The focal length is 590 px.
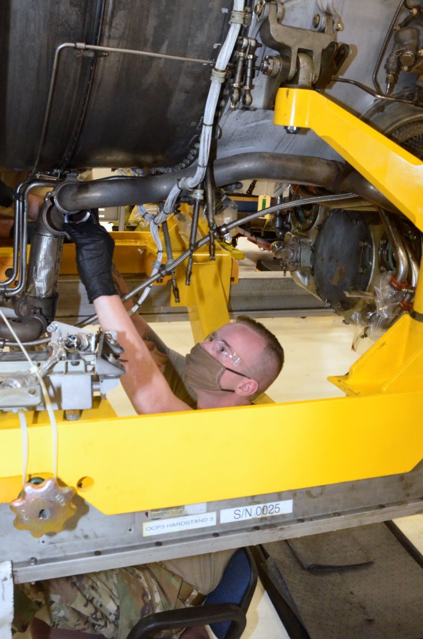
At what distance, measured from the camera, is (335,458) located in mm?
1263

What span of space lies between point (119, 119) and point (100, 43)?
0.18m

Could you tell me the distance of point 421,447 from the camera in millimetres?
1371

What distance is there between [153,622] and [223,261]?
5.25ft

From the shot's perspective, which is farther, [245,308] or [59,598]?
[245,308]

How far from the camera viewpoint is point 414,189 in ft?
4.25

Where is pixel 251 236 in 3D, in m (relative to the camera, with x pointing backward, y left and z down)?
(-2.94, -0.20, -0.41)

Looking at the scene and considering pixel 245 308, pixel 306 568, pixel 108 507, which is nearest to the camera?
pixel 108 507

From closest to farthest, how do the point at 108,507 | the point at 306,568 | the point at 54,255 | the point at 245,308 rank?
the point at 108,507
the point at 54,255
the point at 306,568
the point at 245,308

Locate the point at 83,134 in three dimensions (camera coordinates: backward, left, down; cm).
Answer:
(-140, 30, -43)

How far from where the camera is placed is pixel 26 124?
1.32 m

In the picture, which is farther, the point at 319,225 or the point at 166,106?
the point at 319,225

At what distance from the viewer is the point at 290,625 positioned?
1.78 meters

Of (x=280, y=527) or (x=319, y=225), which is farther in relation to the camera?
(x=319, y=225)

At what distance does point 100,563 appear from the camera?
3.68ft

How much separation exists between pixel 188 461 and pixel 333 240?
112 centimetres

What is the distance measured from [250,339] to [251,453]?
0.40 metres

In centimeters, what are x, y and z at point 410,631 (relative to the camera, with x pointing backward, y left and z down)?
(-179, -61, 95)

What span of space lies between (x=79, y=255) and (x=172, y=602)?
919mm

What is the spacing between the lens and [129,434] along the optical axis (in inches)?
42.5

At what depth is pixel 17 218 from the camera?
153cm

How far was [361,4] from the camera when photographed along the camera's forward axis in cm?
137

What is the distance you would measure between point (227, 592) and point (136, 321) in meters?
0.94
